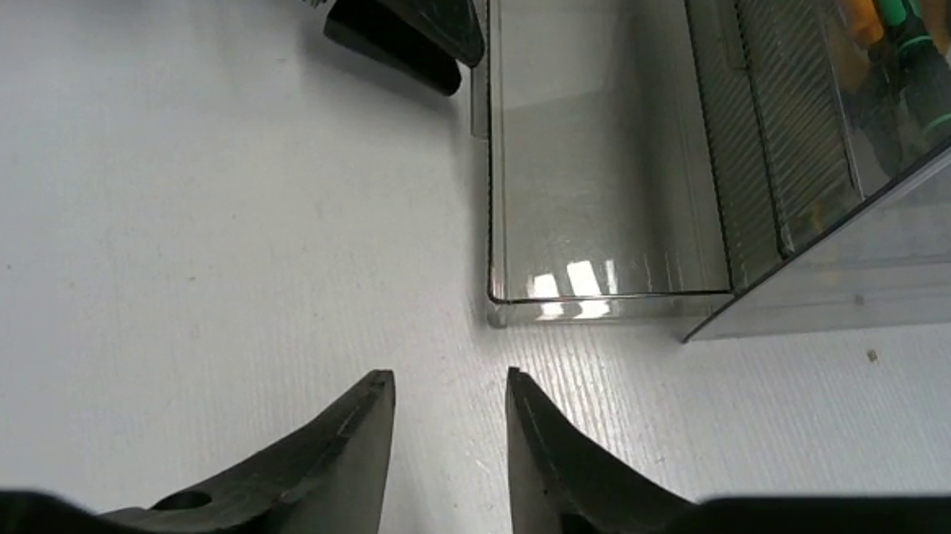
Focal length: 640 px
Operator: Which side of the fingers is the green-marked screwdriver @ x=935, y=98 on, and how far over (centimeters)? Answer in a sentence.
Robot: It comes to 14.2 cm right.
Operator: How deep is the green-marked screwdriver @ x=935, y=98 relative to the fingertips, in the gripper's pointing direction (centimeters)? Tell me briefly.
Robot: 8.9 cm or so.
